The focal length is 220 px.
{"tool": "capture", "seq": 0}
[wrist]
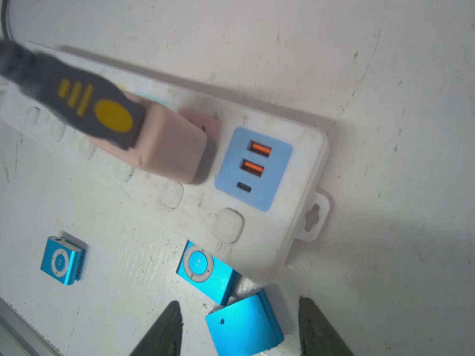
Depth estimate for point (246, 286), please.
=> Around 13.7 centimeters.
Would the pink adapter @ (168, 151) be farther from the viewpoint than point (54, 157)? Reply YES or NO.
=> NO.
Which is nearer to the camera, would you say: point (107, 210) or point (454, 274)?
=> Point (454, 274).
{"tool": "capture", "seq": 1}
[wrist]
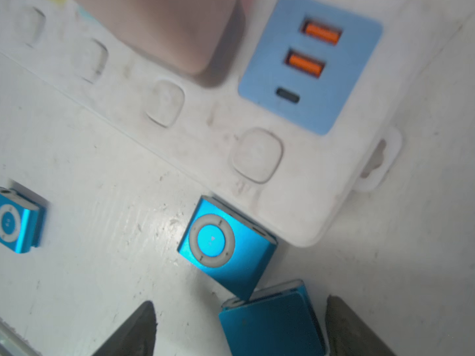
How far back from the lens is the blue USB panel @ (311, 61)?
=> Around 7.6 centimeters.
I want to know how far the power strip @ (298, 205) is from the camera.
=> Around 7.5 centimeters.
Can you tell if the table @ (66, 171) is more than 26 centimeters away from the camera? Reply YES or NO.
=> NO.
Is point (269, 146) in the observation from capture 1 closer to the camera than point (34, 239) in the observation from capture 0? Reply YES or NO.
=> YES.
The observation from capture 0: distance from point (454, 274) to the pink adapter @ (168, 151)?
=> Around 14.5 centimeters.
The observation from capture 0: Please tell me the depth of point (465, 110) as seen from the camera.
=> Around 12.0 centimeters.
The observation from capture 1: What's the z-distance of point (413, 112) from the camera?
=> Around 9.7 centimeters.
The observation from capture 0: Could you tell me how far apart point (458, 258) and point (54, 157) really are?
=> Around 31.2 centimeters.
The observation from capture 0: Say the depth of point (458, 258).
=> Around 11.2 centimeters.
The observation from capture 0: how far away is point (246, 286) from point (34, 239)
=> Around 21.8 centimeters.
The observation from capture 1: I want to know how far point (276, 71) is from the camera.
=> Around 7.7 centimeters.
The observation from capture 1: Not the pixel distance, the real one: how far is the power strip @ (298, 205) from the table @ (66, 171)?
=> Around 14.0 centimeters.
